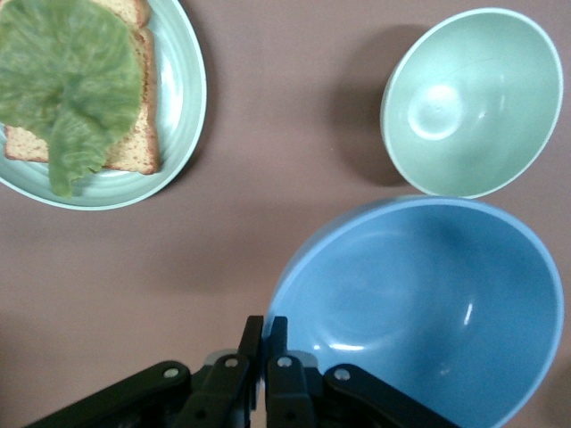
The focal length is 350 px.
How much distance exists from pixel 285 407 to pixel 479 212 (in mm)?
111

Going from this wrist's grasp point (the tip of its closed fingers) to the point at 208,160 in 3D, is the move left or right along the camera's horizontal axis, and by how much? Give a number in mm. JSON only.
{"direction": "left", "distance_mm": 60}

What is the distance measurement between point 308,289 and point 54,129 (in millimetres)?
216

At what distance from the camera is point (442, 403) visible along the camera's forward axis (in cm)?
17.8

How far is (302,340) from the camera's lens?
189mm

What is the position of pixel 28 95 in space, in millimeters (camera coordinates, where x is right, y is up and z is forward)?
(-189, 89, 249)

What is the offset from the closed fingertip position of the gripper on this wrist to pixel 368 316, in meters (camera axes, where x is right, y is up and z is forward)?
(0.056, 0.006, 0.032)

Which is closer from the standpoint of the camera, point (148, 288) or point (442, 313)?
point (442, 313)

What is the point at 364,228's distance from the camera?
0.565ft

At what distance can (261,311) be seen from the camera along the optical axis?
36.2 cm

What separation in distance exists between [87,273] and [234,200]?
162 millimetres

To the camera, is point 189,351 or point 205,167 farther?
point 189,351

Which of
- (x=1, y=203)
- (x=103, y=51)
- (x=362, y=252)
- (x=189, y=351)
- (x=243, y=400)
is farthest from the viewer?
(x=189, y=351)

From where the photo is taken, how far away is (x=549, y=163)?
1.083ft

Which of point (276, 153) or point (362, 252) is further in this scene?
point (276, 153)

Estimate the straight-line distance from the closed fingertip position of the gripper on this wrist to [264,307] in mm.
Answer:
199

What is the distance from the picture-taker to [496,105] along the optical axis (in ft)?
0.946

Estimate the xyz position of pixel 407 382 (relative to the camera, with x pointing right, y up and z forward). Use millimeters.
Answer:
(66, -92, 192)

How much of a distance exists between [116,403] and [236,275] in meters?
0.251

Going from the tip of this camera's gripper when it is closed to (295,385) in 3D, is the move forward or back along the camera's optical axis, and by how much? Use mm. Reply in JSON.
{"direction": "back", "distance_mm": 63}

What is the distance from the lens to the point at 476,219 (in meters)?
0.149

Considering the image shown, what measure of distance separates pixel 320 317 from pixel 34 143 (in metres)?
0.255

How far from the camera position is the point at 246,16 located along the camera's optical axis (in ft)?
0.883

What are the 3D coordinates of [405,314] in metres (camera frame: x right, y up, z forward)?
(0.066, -0.055, 0.195)

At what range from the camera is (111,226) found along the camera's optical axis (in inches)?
12.60

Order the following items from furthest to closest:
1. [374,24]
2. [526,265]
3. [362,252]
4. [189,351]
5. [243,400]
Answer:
[189,351] > [374,24] > [362,252] > [526,265] > [243,400]

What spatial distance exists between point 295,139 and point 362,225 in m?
0.156
